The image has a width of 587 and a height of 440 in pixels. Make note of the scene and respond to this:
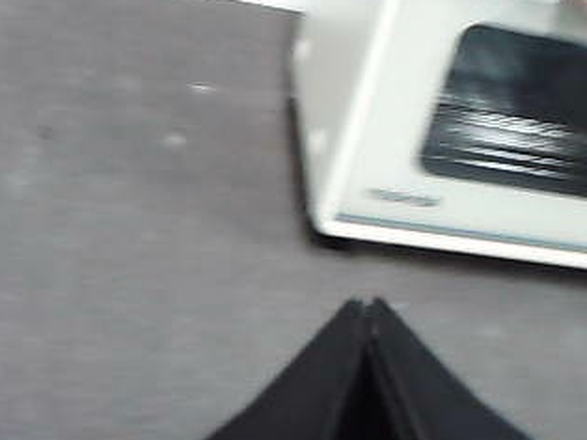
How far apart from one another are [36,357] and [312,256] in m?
0.158

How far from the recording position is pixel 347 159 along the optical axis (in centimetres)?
43.1

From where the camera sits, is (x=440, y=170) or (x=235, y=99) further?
(x=235, y=99)

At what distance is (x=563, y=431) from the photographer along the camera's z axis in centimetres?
40.6

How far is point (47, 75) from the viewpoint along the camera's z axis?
0.571 meters

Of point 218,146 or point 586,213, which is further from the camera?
point 218,146

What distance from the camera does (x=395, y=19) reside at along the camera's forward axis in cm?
38.5

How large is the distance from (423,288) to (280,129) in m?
0.170

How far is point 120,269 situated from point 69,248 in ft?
0.092

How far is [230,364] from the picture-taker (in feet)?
1.295

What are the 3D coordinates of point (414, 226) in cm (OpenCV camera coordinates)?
(6.6, 0.4, 45.8)

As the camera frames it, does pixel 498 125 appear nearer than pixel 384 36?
No

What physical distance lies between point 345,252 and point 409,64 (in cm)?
12.8

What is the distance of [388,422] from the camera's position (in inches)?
3.90

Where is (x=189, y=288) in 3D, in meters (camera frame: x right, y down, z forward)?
(-0.052, 0.034, 0.432)

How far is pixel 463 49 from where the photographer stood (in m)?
0.398

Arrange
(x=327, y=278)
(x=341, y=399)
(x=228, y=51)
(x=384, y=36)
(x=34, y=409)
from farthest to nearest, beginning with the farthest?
1. (x=228, y=51)
2. (x=327, y=278)
3. (x=384, y=36)
4. (x=34, y=409)
5. (x=341, y=399)

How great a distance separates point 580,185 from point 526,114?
0.060m

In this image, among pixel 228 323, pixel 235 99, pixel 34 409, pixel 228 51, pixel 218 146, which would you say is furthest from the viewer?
pixel 228 51

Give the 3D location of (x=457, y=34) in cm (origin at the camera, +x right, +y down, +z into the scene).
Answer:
(7.8, -8.8, 39.2)

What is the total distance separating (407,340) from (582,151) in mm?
359

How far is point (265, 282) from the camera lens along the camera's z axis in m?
0.447

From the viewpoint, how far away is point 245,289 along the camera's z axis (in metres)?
0.440
